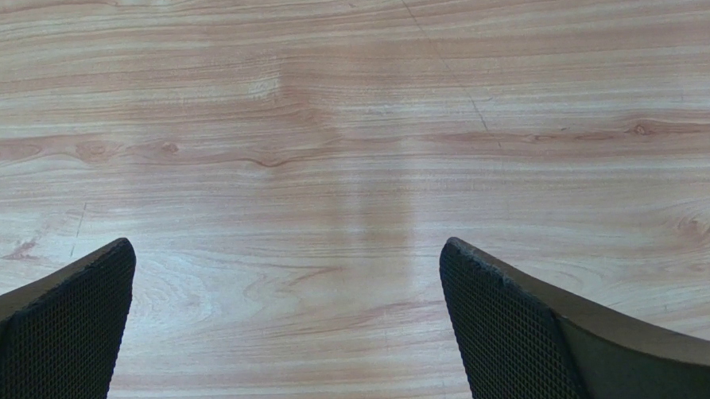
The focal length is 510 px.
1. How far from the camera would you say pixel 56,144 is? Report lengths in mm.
Around 289 mm
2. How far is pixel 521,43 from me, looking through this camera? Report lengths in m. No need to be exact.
Around 0.30 m
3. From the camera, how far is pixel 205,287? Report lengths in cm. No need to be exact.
Around 29 cm
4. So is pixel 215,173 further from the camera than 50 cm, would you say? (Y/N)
N
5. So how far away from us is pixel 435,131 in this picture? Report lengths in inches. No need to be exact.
Around 12 in
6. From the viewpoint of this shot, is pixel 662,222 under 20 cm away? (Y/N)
N
